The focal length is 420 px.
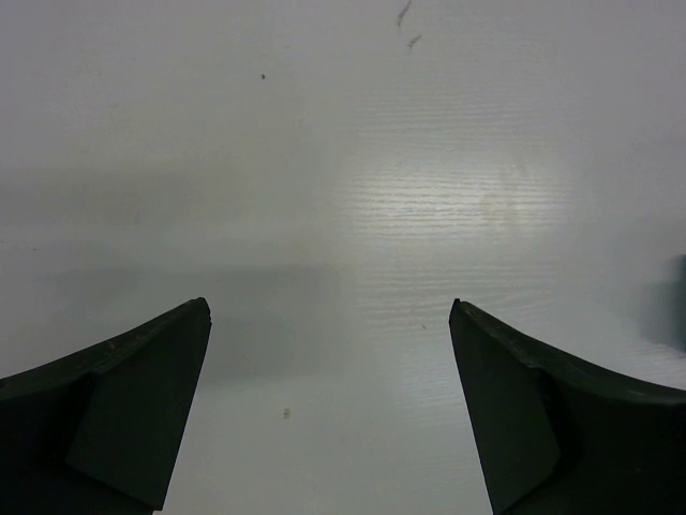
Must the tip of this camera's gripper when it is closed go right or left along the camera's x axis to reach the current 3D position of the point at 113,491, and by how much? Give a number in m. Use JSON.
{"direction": "left", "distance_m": 0.043}

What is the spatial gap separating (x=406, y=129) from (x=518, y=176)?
81mm

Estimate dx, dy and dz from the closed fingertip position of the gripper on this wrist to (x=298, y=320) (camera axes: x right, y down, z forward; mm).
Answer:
(-24, 21, 117)

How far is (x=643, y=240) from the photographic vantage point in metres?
0.293

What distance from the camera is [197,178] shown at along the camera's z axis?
0.819 feet

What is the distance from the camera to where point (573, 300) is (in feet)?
0.953

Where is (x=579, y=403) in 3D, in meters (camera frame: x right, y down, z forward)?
(0.038, 0.024, 0.068)

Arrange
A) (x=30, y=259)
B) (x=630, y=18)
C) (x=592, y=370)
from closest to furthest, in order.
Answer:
(x=592, y=370) < (x=30, y=259) < (x=630, y=18)

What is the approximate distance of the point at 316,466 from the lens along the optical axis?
0.279m

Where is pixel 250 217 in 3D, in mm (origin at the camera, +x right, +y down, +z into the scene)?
(-59, -25, 256)

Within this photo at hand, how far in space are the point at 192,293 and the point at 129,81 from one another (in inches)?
5.04

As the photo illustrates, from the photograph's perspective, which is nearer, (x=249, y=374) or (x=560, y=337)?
(x=249, y=374)

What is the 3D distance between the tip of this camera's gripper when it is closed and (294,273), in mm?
117

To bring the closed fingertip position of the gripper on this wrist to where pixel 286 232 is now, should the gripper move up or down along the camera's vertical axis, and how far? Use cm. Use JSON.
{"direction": "up", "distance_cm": 3.4}

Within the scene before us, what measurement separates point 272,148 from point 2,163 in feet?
0.497

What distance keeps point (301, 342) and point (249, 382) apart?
42 millimetres

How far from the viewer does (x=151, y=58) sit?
23.9 centimetres

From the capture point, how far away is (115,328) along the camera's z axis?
0.829 feet

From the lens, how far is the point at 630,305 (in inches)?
11.69

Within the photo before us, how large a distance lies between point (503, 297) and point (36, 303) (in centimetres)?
29.1

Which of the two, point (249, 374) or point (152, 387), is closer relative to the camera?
point (152, 387)

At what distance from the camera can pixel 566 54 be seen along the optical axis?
270mm

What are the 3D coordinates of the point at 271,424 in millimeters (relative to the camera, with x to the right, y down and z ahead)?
(-49, 108, 272)

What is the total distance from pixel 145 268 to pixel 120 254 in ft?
0.053

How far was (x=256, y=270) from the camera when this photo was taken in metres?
0.260

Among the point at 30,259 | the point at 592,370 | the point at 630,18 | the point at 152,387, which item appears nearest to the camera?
the point at 592,370

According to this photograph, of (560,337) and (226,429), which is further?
(560,337)
